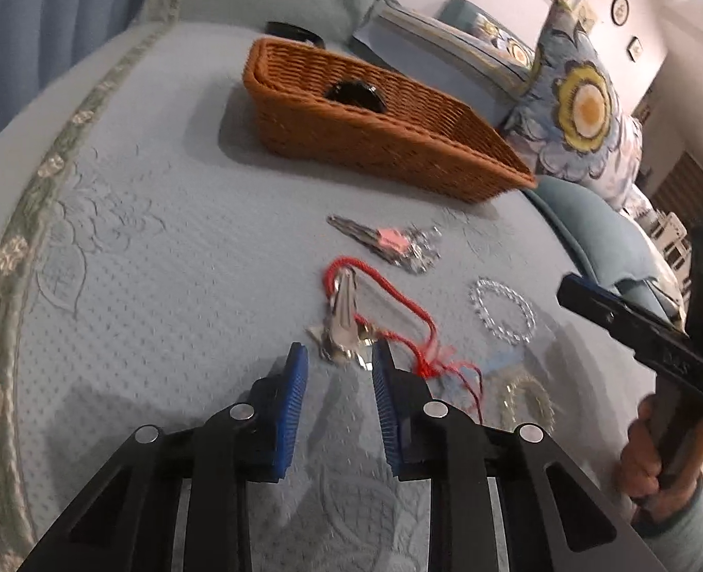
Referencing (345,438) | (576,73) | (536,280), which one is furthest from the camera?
(576,73)

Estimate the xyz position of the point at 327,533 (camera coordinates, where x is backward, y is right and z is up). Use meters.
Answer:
(-0.097, -0.008, -0.097)

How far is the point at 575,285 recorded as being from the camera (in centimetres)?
16.2

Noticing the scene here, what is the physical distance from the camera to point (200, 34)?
1.596 ft

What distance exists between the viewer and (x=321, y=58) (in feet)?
0.947

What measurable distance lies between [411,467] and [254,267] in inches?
4.99

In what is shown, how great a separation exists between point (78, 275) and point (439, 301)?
0.210 meters

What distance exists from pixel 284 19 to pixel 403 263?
3.386ft

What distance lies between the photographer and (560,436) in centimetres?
16.9

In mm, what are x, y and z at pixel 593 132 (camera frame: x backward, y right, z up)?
(-424, 471, 287)

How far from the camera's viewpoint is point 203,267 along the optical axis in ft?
0.483

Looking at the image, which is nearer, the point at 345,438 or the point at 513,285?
the point at 345,438

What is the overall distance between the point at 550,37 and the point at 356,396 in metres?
0.647

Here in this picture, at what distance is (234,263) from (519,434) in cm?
14.6

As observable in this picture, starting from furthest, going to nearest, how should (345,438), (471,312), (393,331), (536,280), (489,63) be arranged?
(489,63) → (536,280) → (471,312) → (393,331) → (345,438)

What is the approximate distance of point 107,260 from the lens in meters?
0.126

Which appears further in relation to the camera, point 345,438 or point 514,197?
point 514,197

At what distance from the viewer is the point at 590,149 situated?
0.451m

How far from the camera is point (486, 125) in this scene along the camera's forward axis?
335mm

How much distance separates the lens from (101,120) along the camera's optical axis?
0.612ft

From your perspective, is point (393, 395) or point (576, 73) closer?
point (393, 395)

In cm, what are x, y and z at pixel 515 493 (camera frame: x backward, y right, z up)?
(-5.2, 3.6, -4.6)

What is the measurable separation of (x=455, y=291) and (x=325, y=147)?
0.142 meters
